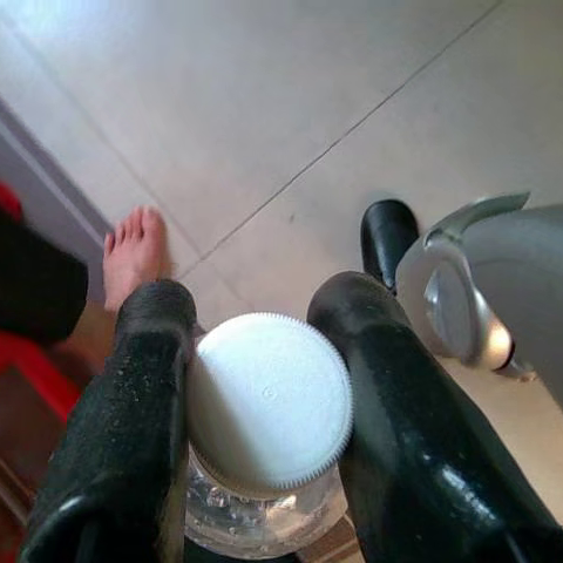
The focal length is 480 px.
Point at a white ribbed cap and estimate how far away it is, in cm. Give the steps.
Pixel: (268, 381)
Endpoints: (269, 313), (269, 496)
Size in pixels = 496 - 313 = 183 px
Physical size ~ 2.8 cm
Depth = focal length * physical size / size in pixels = 480 * 2.8 / 183 = 7.3 cm
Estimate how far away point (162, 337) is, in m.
0.072
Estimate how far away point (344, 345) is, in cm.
7.8
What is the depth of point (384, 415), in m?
0.062
